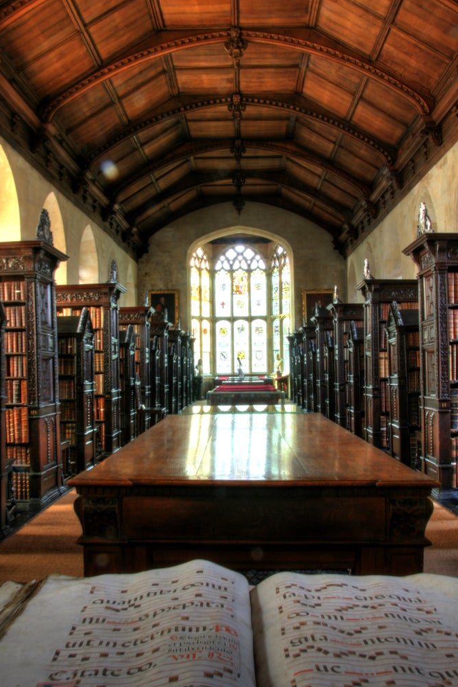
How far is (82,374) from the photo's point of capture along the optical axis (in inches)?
234

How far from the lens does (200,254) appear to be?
21252 millimetres

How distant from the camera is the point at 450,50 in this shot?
25.5ft

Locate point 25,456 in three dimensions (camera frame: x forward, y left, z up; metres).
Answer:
(5.10, 2.00, -1.11)

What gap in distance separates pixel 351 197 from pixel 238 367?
8.78 meters

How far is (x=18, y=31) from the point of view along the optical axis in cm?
746

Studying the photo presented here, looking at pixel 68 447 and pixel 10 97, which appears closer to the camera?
pixel 68 447

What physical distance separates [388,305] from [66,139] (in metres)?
7.27

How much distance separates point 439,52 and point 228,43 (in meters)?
3.49

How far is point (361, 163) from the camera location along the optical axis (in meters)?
12.6

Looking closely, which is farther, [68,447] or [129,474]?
[68,447]

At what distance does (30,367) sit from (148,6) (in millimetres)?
6658

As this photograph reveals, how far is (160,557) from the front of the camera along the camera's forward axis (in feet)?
6.02

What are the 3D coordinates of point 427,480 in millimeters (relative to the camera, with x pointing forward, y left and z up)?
(1724, -671, -465)

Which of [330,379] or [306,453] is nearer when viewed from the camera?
[306,453]

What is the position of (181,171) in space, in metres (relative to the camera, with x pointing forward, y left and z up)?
(15.74, 1.44, 5.20)

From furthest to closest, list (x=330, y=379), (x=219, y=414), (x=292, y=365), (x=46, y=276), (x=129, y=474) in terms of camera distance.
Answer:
(x=292, y=365) > (x=330, y=379) > (x=46, y=276) > (x=219, y=414) > (x=129, y=474)

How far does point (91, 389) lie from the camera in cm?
627

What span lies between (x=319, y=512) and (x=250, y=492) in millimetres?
248

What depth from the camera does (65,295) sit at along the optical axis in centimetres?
749

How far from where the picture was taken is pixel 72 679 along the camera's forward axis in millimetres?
745

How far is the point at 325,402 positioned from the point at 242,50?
256 inches

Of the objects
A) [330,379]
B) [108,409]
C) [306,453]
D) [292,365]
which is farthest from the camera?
[292,365]
